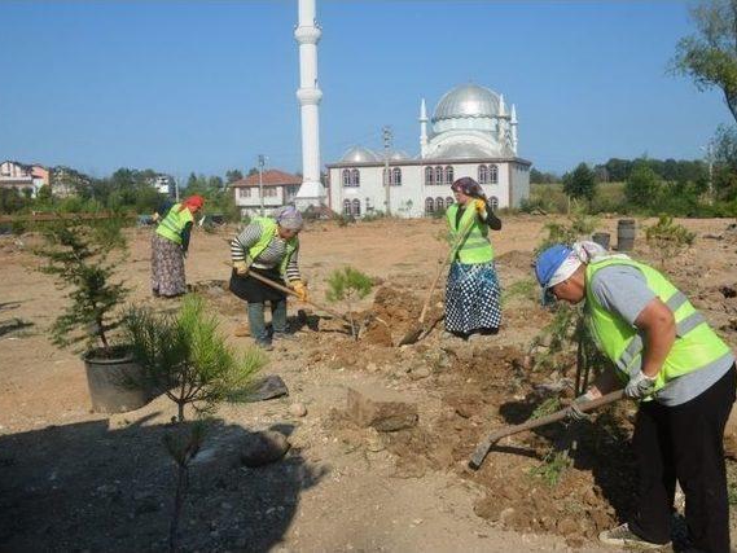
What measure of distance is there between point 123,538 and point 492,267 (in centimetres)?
409

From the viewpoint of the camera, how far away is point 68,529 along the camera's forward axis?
3569mm

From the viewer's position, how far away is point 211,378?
308cm

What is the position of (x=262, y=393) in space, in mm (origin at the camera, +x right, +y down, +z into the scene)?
(-808, 887, 5251)

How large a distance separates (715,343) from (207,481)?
2799 millimetres

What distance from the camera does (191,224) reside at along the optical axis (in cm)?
917

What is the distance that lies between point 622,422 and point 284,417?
7.56 feet

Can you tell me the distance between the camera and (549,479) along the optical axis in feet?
11.9

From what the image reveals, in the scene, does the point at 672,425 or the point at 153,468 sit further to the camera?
the point at 153,468

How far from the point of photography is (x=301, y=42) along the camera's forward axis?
41200mm

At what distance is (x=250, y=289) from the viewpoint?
6638 millimetres

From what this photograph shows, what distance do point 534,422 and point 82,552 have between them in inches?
91.2

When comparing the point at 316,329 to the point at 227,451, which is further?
the point at 316,329

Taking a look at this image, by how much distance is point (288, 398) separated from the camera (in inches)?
211

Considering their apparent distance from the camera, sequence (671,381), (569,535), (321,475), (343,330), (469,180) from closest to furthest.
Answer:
1. (671,381)
2. (569,535)
3. (321,475)
4. (469,180)
5. (343,330)

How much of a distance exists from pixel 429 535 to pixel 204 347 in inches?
57.2

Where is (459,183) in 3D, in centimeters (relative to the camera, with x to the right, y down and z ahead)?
(83, -85, 625)

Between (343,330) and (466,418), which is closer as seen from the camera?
(466,418)

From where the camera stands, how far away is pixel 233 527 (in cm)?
352

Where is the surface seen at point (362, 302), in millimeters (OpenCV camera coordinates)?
(-89, 360, 9559)

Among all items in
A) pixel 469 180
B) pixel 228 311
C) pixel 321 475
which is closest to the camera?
pixel 321 475

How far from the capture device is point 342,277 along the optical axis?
7294 millimetres

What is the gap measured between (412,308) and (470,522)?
4.48 metres
